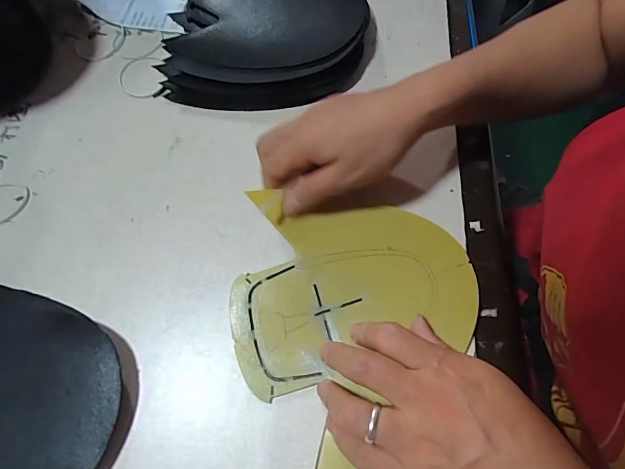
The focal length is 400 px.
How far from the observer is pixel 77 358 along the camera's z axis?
0.991ft

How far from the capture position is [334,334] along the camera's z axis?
0.29 m

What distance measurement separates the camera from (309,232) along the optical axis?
31.2 centimetres

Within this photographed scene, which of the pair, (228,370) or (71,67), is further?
(71,67)

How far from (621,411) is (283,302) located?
0.673ft

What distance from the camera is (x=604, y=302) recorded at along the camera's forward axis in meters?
0.16

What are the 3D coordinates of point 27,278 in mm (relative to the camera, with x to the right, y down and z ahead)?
(-218, 32, 334)

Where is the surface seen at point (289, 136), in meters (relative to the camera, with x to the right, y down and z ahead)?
(-0.017, -0.074, 0.299)

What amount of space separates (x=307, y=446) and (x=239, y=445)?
4.5cm

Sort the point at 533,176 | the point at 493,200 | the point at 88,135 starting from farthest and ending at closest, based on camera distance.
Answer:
the point at 533,176 > the point at 88,135 > the point at 493,200

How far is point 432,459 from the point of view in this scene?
222mm

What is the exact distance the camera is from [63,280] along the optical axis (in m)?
0.33

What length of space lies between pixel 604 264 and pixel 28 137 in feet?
1.51

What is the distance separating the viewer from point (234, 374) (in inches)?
11.56

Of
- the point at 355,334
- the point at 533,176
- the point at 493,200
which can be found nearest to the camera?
the point at 355,334

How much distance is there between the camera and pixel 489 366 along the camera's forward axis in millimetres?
246

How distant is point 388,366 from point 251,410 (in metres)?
0.10

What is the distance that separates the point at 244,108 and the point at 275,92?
1.30 inches

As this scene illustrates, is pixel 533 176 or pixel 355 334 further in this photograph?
pixel 533 176

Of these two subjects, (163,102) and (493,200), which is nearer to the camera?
(493,200)

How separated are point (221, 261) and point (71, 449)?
15.0 centimetres

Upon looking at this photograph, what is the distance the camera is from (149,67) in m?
0.40

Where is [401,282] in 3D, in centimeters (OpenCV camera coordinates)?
(6.9, 3.5, 30.3)
